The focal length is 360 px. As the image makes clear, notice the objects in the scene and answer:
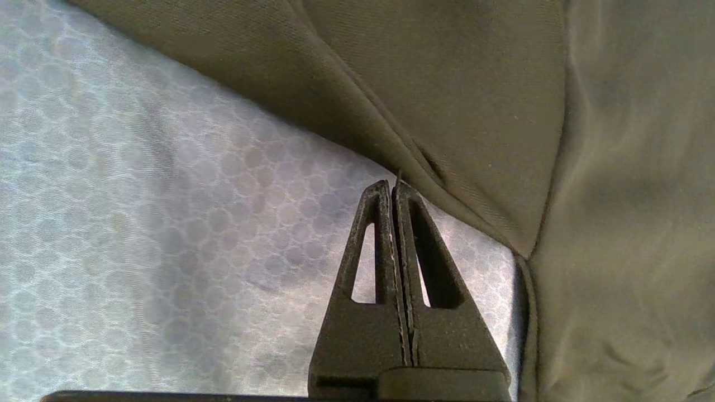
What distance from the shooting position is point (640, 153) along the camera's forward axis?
0.205 metres

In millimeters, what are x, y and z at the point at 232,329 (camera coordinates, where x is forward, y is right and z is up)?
(127, -44, -43)

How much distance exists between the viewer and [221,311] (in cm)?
12.4

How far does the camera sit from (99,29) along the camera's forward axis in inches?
4.25

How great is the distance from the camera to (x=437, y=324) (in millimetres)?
77

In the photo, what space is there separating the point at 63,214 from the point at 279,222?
67 mm

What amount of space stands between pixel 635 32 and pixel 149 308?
0.873ft

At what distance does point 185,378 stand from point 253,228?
57 millimetres

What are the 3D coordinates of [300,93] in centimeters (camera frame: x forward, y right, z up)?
(11.8, -1.9, 3.7)

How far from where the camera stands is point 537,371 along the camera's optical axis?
0.626 feet

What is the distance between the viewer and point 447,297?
88mm

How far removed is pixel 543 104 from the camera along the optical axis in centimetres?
15.4

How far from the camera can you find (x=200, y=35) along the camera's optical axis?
0.107m

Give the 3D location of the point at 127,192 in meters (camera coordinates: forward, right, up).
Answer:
(0.114, -0.073, 0.004)

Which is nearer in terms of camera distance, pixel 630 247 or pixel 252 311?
pixel 252 311

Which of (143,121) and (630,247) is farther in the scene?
(630,247)

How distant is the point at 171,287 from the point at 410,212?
8.2cm

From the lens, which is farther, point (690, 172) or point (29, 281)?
point (690, 172)

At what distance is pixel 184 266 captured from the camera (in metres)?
0.120

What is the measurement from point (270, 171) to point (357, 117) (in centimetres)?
3.5

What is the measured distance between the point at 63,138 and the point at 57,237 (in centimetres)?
3.1
